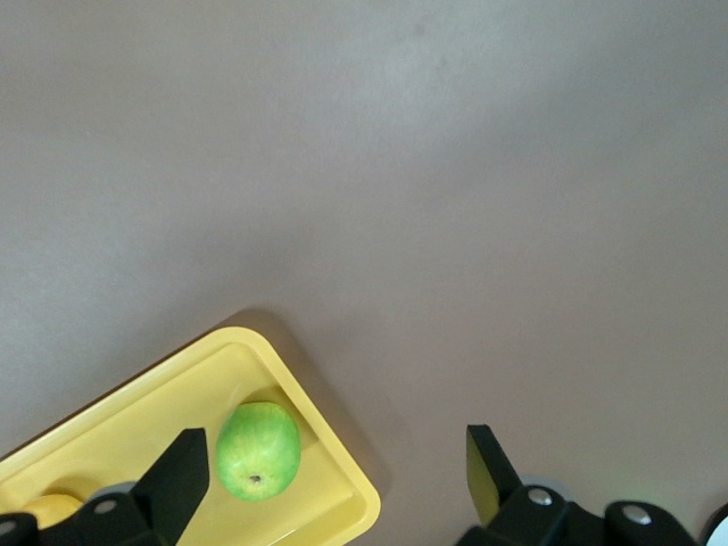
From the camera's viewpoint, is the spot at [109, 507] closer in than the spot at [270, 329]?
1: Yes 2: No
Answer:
1: Yes
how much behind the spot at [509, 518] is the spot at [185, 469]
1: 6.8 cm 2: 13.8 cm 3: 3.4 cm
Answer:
3: 3.4 cm
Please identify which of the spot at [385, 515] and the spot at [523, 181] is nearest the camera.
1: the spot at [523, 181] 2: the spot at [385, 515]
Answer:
1: the spot at [523, 181]
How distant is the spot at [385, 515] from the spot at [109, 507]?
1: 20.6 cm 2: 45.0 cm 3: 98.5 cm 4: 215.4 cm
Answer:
2: 45.0 cm
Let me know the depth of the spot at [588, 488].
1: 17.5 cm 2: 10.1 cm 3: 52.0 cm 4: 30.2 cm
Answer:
3: 52.0 cm
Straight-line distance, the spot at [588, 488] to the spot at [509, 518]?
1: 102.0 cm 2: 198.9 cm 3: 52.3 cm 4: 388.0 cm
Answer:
3: 52.3 cm
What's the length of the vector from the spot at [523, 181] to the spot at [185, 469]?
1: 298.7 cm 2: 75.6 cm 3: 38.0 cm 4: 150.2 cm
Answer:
3: 38.0 cm
